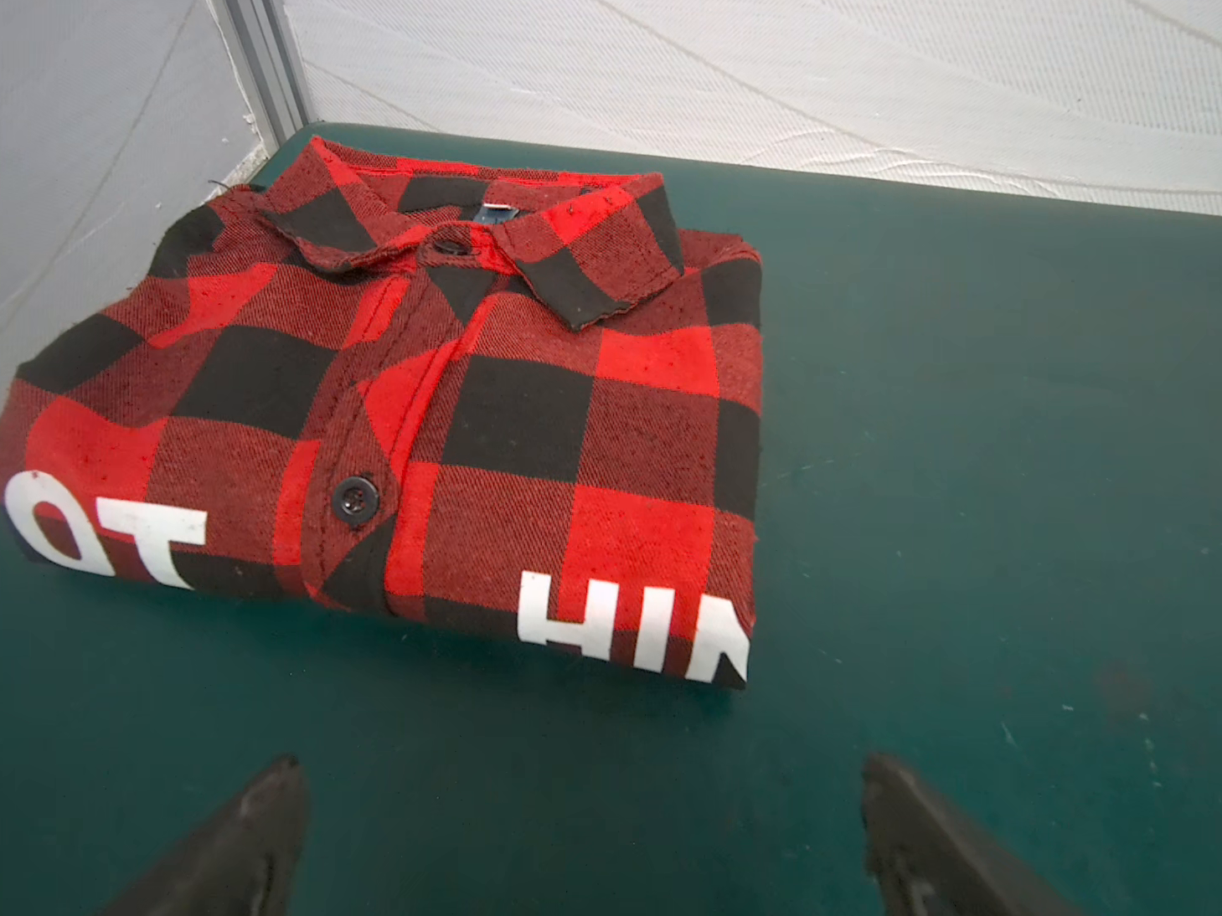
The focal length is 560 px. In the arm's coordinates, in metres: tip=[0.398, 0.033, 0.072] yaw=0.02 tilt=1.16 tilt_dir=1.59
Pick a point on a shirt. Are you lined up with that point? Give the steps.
Shirt: pixel (410, 400)
Going straight down, the gripper lands at: (580, 859)
Error right in the image ≈ -0.049 m
Error up in the image ≈ 0.097 m
Image right, in the arm's axes = (cos(yaw), sin(yaw)) = (cos(0.02), sin(0.02)) = (1.000, 0.020)
Image up, in the arm's axes = (-sin(yaw), cos(yaw)) = (-0.020, 1.000)
Move = error right · image right + error up · image up = -0.049 · (1.000, 0.020) + 0.097 · (-0.020, 1.000) = (-0.051, 0.096) m
Goal = tip + move = (0.398, 0.033) + (-0.051, 0.096) = (0.347, 0.129) m
Distance to move = √((-0.051)² + 0.096²) = 0.109 m
Lined up (within 0.02 m)? 0.109 ≥ 0.02, so no
